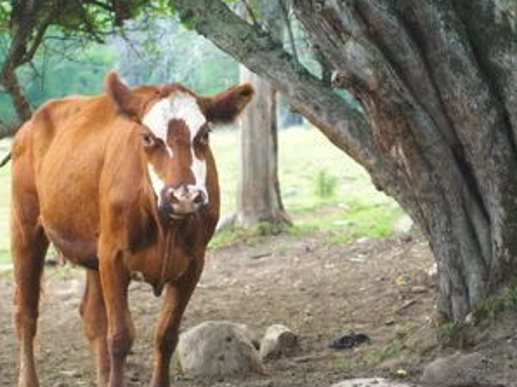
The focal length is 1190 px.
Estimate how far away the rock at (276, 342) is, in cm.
966.4
